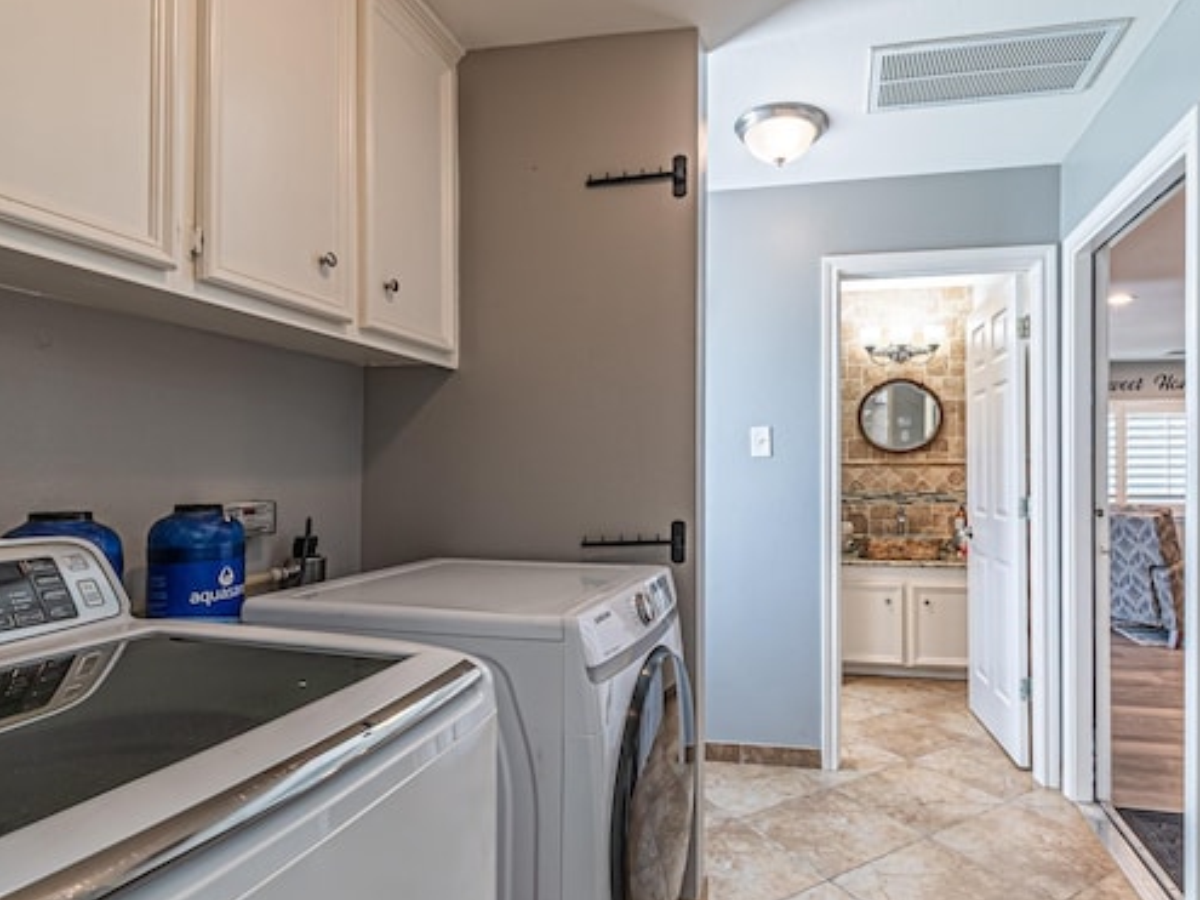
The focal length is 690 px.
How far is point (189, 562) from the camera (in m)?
1.293
